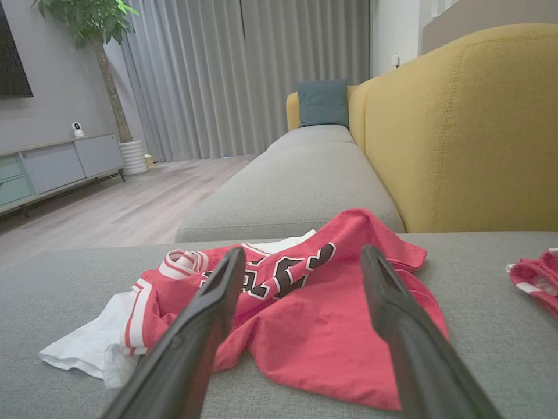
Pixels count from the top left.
[INFO] point (154, 199) depth from viewpoint: 229.3 centimeters.
[INFO] point (179, 76) vs the garment at (304, 315) closest: The garment at (304, 315).
[INFO] closest to lens, point (232, 63) or point (86, 355): Point (86, 355).
[INFO] depth of point (287, 169): 98.8 centimeters.
[INFO] viewer distance to point (349, 187): 76.1 centimeters.
[INFO] estimated 3D distance, the garment at (304, 315) to point (287, 169): 76.5 centimeters.
[INFO] range to point (204, 345): 7.2 centimeters.
